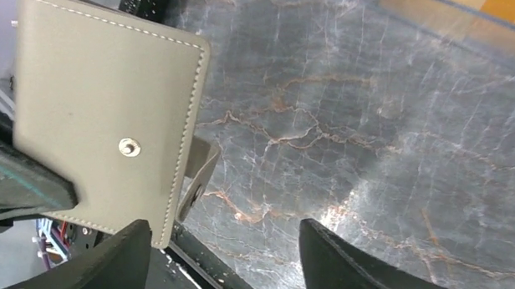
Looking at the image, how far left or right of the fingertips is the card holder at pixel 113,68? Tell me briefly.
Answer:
Roughly 4.3 cm to the left for the card holder at pixel 113,68.
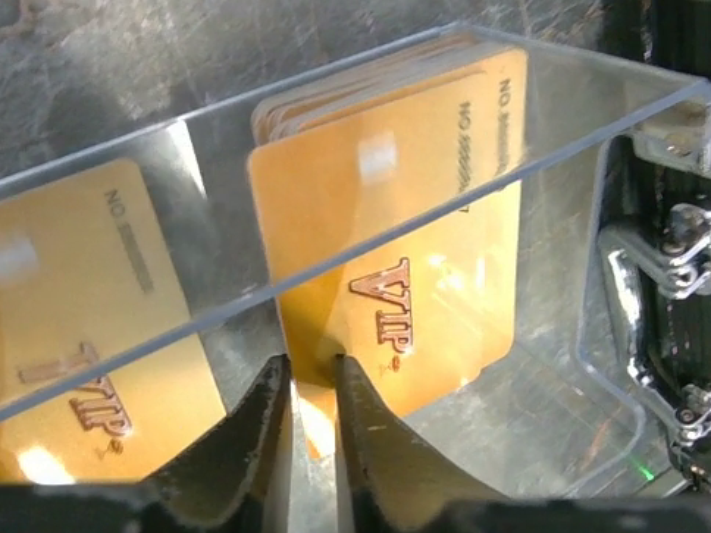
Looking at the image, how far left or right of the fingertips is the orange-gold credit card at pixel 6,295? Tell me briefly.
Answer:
Roughly 5.9 cm to the left for the orange-gold credit card at pixel 6,295.
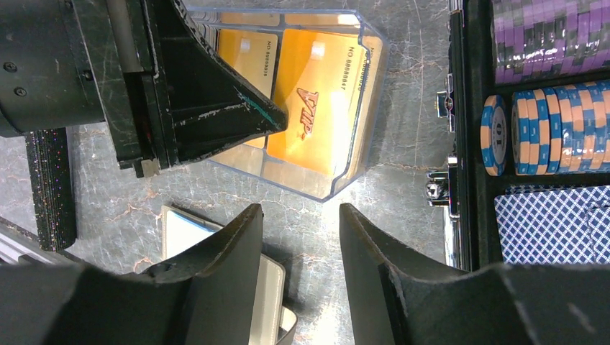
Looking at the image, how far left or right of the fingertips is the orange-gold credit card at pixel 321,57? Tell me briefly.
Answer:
Roughly 1.2 cm to the right for the orange-gold credit card at pixel 321,57.
